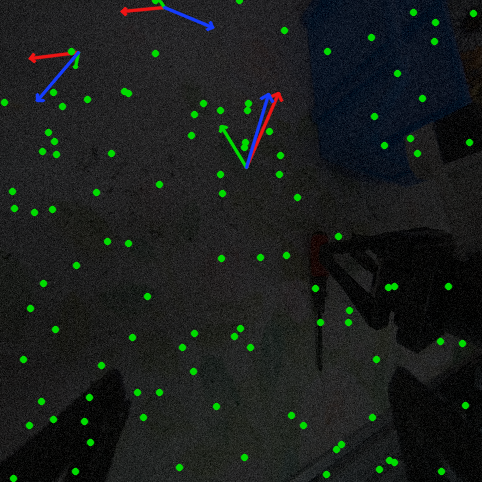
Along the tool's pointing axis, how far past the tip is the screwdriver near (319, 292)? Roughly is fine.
approx. 15 cm
